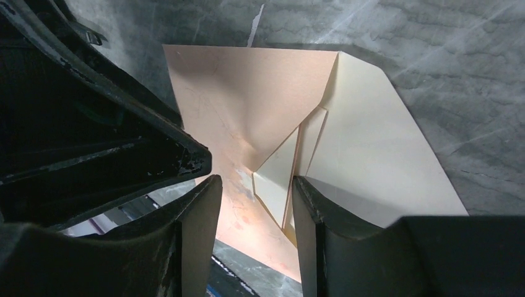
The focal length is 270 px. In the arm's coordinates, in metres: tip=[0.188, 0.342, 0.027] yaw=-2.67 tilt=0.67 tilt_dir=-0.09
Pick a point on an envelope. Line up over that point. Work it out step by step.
Envelope: pixel (292, 111)
Where the gripper would land: (269, 170)
Offset right in the image ≈ 0.014 m
Offset up in the image ≈ 0.040 m
Image right, in the arm's axes = (cos(yaw), sin(yaw)) = (cos(-2.67), sin(-2.67)) = (-0.891, -0.454)
Image up, in the arm's axes = (-sin(yaw), cos(yaw)) = (0.454, -0.891)
Move = offset right * image right + offset up * image up = 0.014 * (-0.891, -0.454) + 0.040 * (0.454, -0.891) = (0.006, -0.042) m
Target = tip + move = (0.188, 0.342) + (0.006, -0.042) = (0.194, 0.300) m
Length of the move = sqrt(0.006^2 + (-0.042)^2) = 0.042 m
Already lined up (within 0.02 m)? 0.042 >= 0.02, so no
